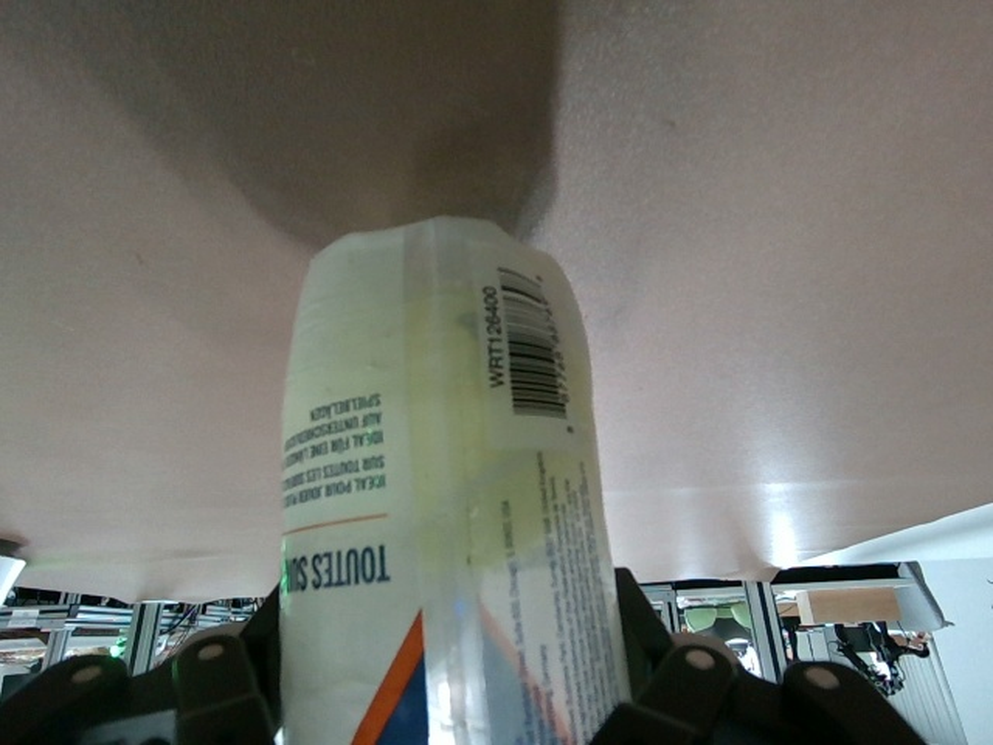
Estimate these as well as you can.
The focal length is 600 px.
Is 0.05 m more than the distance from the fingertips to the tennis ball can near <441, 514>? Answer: no
